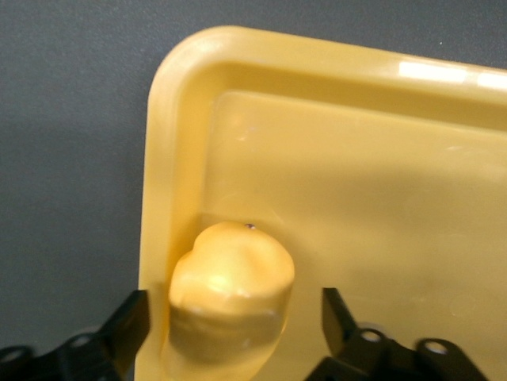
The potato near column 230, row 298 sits 13.6 centimeters from the camera.
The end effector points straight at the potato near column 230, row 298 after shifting 0.1 centimeters to the left and 1.9 centimeters up.
